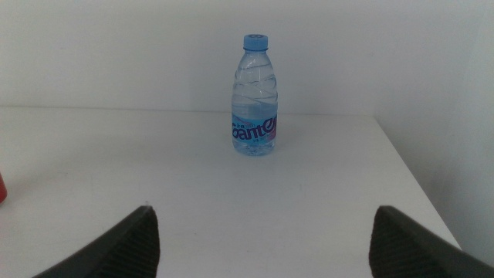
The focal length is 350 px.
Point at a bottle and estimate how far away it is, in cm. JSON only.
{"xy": [255, 96], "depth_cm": 47.6}
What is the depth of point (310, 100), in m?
0.639
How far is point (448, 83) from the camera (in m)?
0.613
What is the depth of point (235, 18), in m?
0.571
